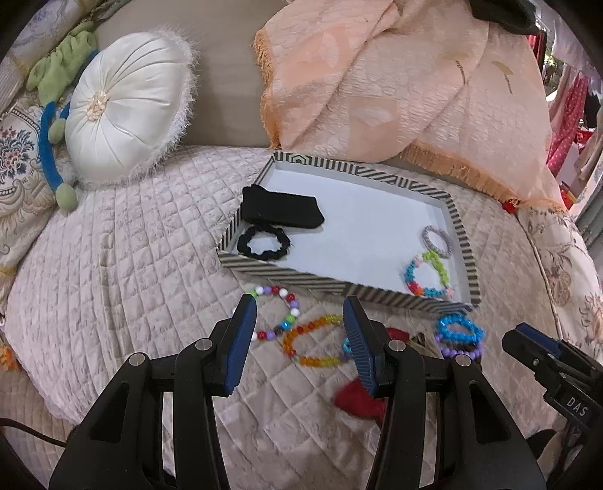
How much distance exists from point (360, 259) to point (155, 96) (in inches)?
17.99

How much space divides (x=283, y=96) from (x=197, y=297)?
363 millimetres

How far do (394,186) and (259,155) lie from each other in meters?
0.276

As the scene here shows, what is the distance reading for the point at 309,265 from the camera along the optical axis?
11.19 inches

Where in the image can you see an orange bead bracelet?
(313, 340)

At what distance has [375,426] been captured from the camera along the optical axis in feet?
0.546

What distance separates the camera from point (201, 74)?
38.2cm

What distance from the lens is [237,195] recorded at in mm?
364

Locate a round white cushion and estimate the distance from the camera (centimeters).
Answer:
(124, 106), 29.0 centimeters

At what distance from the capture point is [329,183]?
389 mm

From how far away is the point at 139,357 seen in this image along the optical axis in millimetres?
63

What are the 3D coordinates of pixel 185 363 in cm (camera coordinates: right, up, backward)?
(-3.8, -3.9, -6.4)

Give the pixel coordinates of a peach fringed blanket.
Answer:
(396, 86)

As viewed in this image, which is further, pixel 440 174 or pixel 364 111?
pixel 440 174

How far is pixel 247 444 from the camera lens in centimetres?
15.3

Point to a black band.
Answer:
(283,243)

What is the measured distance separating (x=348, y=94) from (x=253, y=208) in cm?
30.2

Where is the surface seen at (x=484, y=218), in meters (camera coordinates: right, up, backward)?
(0.398, 0.061, -0.380)

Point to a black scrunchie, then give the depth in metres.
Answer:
(263, 245), 0.298 metres

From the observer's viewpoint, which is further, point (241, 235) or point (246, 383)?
point (241, 235)

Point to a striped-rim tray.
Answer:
[461,234]

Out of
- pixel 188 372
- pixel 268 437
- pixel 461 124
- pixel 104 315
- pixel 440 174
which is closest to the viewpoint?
pixel 188 372

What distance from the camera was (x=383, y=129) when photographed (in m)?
0.385
